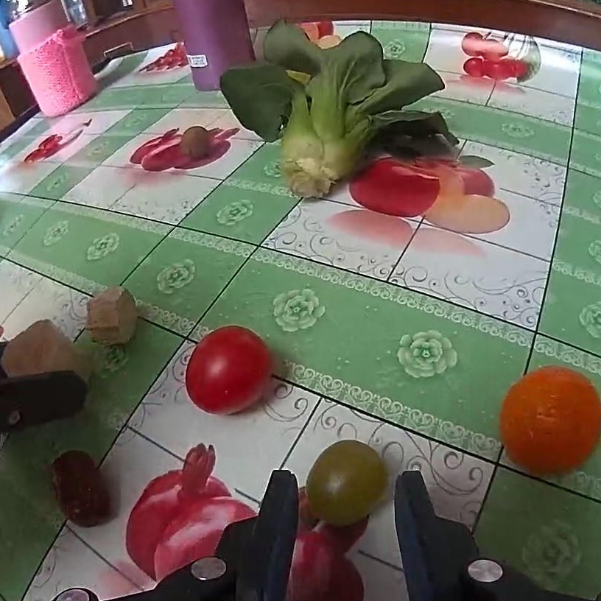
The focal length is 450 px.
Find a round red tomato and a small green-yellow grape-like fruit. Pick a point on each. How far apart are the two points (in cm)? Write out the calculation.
Round red tomato: pixel (227, 370), depth ≈ 14.9 cm
Small green-yellow grape-like fruit: pixel (347, 482), depth ≈ 13.1 cm
Gap across the image ≈ 5.2 cm
Depth gap = 14.9 - 13.1 = 1.8 cm
Distance = sqrt(gap across the image^2 + depth gap^2) = sqrt(5.2^2 + 1.8^2) = 5.5 cm
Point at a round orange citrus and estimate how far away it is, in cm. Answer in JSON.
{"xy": [552, 419], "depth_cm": 12.3}
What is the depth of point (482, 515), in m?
0.137
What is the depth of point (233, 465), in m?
0.155
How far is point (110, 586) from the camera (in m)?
0.132
